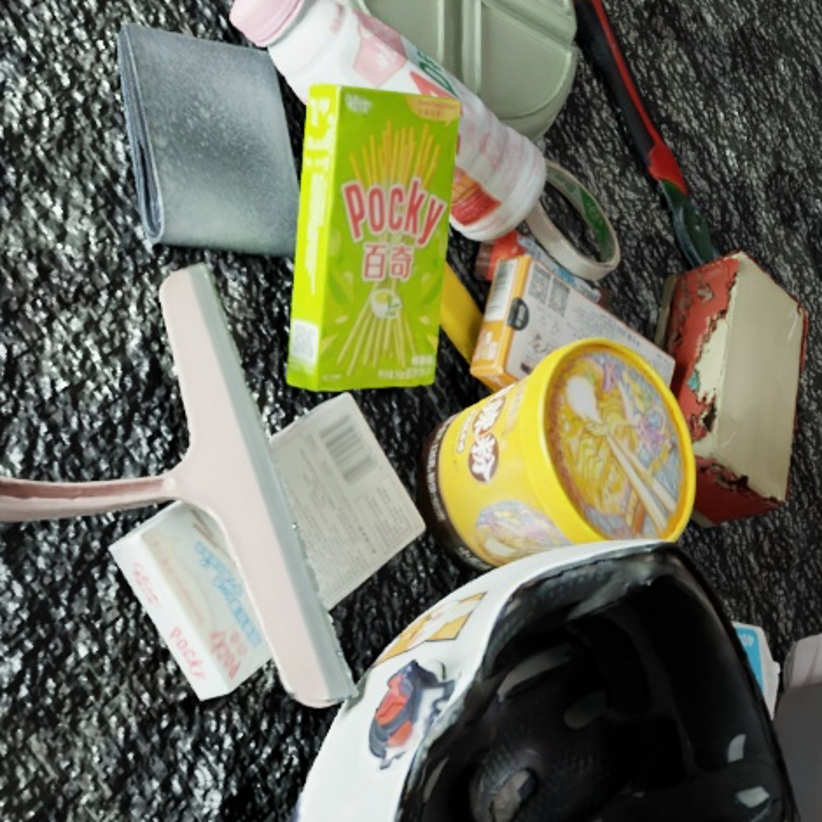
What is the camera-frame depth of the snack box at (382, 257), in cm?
84.3
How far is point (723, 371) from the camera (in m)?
1.01
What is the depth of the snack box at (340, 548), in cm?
78.2
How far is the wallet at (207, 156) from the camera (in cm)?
83.1
